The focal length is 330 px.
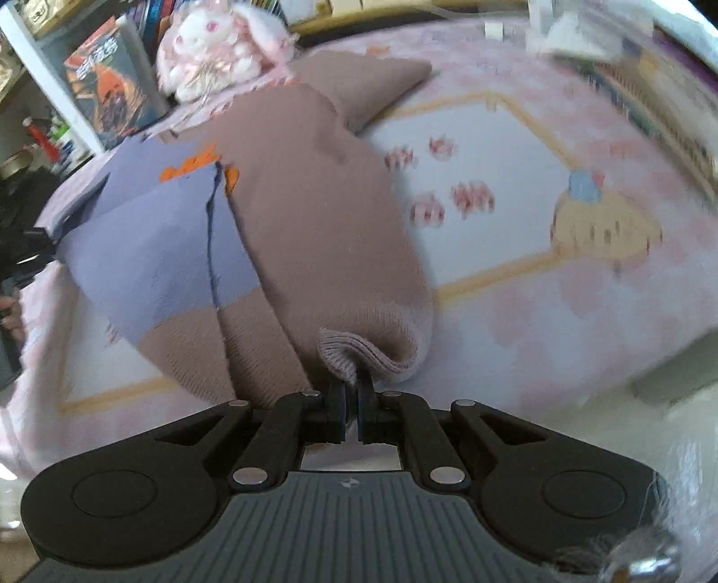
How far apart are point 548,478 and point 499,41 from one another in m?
0.54

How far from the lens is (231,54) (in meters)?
0.38

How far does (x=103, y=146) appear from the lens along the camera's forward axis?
47.6 cm

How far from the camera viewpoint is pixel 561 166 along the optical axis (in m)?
0.20

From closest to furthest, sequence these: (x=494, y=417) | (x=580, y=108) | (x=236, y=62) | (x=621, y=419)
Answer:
(x=494, y=417)
(x=621, y=419)
(x=580, y=108)
(x=236, y=62)

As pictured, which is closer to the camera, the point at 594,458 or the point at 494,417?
the point at 594,458

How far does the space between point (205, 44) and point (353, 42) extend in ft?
0.77

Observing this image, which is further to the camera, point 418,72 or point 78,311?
point 418,72

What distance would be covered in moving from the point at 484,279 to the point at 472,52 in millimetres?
361

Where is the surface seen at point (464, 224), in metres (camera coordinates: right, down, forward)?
(0.074, -0.047, 0.199)

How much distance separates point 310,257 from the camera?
0.626ft

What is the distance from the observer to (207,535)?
1.51 inches

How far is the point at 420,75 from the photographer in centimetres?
29.9

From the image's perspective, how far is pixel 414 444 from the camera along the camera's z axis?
0.222 feet

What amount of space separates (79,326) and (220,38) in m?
0.43

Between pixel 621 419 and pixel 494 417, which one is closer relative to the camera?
pixel 494 417

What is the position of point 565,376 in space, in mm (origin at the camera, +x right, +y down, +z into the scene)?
(110, 39, 140)

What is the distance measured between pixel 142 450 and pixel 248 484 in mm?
26

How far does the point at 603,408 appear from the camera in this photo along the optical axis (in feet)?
0.41

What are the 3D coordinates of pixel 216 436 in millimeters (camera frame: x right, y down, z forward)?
(-30, 31, 68)

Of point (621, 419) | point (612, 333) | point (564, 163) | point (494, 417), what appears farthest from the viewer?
point (564, 163)

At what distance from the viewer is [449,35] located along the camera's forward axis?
380mm

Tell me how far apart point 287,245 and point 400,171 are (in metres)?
0.10
